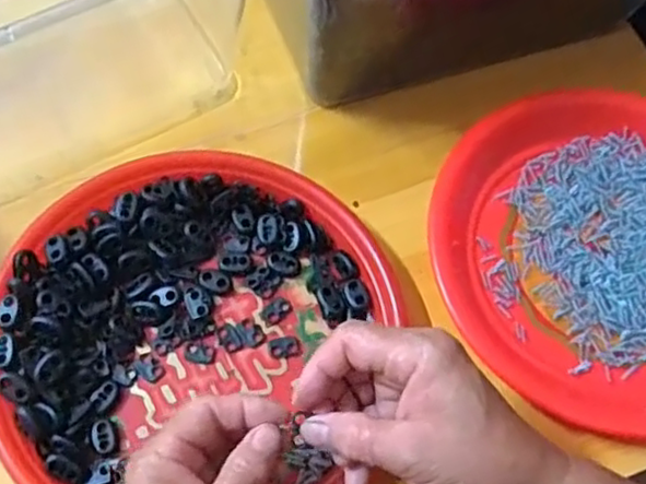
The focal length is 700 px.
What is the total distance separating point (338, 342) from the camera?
0.315 meters

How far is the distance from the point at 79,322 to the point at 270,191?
142 mm

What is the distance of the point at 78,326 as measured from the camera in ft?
1.293

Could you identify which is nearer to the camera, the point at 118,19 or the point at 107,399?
the point at 107,399

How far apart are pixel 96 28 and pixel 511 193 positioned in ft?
1.021

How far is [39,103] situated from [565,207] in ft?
1.179

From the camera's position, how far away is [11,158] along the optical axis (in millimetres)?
456

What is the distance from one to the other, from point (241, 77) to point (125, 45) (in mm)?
85

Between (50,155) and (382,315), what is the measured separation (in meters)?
0.241

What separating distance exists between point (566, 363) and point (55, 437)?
0.988 feet

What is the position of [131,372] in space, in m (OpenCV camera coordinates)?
(-0.112, 0.076, 0.399)

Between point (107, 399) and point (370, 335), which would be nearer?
point (370, 335)

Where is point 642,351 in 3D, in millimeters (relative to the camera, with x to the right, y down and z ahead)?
(195, 68, 433)

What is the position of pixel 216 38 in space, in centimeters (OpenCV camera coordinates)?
(-7.7, -14.3, 51.0)

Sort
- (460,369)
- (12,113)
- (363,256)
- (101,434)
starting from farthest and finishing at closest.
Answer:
(12,113)
(363,256)
(101,434)
(460,369)

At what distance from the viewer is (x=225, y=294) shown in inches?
16.81

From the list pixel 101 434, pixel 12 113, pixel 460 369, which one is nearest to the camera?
pixel 460 369

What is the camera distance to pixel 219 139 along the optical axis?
492mm

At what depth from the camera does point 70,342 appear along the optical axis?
388 mm

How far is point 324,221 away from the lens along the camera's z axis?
1.440 feet

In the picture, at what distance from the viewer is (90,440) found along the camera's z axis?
0.372 m

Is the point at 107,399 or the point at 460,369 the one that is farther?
the point at 107,399

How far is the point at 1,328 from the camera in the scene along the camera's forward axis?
0.378 m
